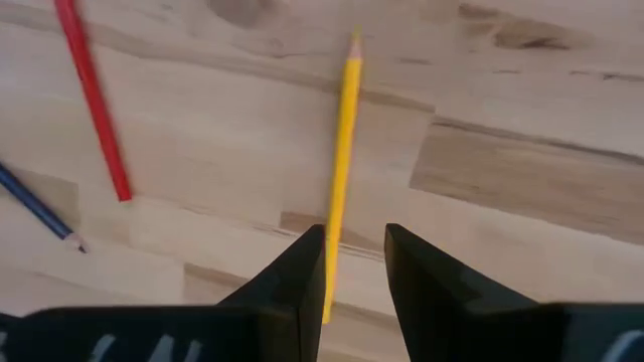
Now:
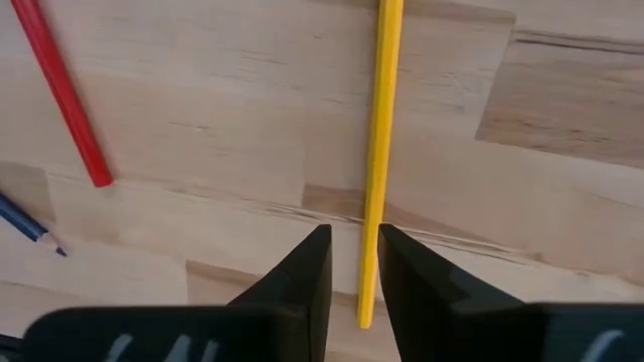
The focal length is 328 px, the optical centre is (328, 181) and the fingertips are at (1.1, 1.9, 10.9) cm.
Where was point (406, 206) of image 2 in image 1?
[357, 230]
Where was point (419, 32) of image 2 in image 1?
[367, 112]
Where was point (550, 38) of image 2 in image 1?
[456, 124]
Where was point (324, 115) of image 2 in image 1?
[298, 162]
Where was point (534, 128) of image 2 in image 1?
[448, 182]
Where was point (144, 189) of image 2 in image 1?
[157, 205]
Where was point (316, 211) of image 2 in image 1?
[289, 230]
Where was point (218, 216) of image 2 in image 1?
[214, 230]
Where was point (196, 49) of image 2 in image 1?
[208, 108]
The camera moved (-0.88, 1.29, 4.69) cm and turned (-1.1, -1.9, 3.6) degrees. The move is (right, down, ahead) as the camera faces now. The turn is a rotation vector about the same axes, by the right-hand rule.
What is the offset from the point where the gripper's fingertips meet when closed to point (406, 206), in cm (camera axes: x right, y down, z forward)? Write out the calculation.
Same point in image 1: (357, 230)
Lens distortion: small
Without the rotation = (357, 230) rotated by (1.1, 1.9, -3.6) degrees = (371, 221)
Parallax in x = 371 - 406 = -35 px
Pixels from centre = 371 - 328 = 43 px
Depth = (focal length · move right - pixels from centre · move ahead) / parallax = (328 · (-0.88) - 43 · 4.69) / (-35) = (-288.64 - 201.67) / (-35) = -490.31 / (-35) = 14.0 cm
Right of the camera = (x - centre x) · depth / focal length = (406 - 328) · 14.0 / 328 = 3.3 cm
Down from the camera = (y - centre y) · depth / focal length = (206 - 181) · 14.0 / 328 = 1.1 cm
Offset = (right, down, depth) - fingertips = (3.3, 1.1, 14.0) - (1.1, 1.9, 10.9) = (2.2, -0.8, 3.1) cm
Between the fingers? no
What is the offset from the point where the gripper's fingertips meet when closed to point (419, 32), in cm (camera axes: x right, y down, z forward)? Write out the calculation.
Same point in image 1: (367, 112)
Lens distortion: small
Without the rotation = (367, 112) rotated by (1.1, 1.9, -3.6) degrees = (374, 102)
Parallax in y = 102 - 32 = 70 px
Pixels from centre = 102 - 181 = -79 px
Depth = (focal length · move down - pixels from centre · move ahead) / parallax = (328 · 1.29 - (-79) · 4.69) / 70 = (423.12 - (-370.51)) / 70 = 793.63 / 70 = 11.3 cm
Right of the camera = (x - centre x) · depth / focal length = (419 - 328) · 11.3 / 328 = 3.1 cm
Down from the camera = (y - centre y) · depth / focal length = (32 - 181) · 11.3 / 328 = -5.1 cm
Offset = (right, down, depth) - fingertips = (3.1, -5.1, 11.3) - (1.1, 1.9, 10.9) = (2.0, -7.0, 0.4) cm
Between the fingers? no
